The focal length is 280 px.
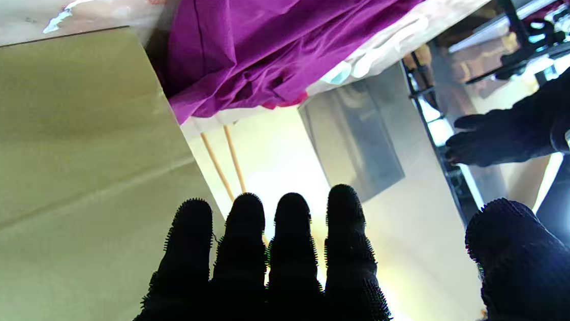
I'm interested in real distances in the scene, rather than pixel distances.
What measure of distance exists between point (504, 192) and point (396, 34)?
1435 mm

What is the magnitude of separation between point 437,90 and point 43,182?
1674 millimetres

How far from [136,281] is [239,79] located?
0.292 meters

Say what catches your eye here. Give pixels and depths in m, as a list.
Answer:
- shorts (277, 32): 0.310 m
- bag (63, 144): 0.185 m

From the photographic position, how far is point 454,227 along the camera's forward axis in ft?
3.666

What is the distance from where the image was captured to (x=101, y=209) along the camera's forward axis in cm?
18.5

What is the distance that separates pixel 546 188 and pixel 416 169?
1.420 m

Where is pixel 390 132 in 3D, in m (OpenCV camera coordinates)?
(0.398, -0.107, 1.037)

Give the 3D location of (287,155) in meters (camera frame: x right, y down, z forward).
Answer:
(0.009, -0.014, 0.821)

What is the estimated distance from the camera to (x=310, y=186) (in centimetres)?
84.2

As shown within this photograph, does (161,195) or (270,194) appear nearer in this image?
(161,195)

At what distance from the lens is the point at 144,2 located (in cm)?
20.2

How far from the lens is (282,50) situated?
364mm

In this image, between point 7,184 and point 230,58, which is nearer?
point 7,184

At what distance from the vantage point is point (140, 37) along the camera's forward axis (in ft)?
0.774

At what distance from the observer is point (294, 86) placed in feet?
1.793

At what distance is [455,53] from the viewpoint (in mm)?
1657

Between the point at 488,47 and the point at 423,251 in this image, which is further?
the point at 488,47
